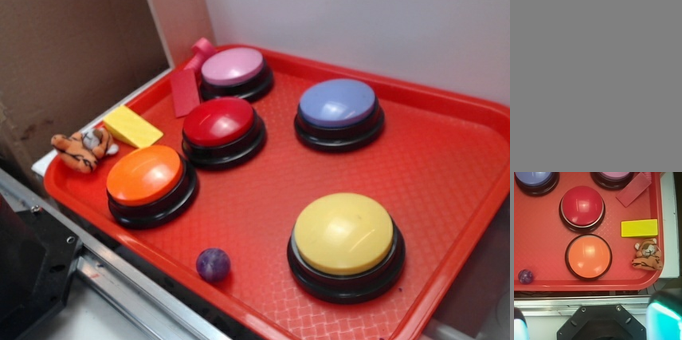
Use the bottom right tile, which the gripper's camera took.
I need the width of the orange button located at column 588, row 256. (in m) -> ~0.083 metres
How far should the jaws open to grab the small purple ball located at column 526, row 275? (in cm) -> ~2.6 centimetres
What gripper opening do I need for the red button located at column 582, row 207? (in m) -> ~0.081 metres
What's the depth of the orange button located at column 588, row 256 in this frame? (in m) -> ~0.283 metres
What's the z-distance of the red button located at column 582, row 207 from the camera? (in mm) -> ~286 millimetres
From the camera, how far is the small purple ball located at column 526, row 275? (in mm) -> ~288 millimetres
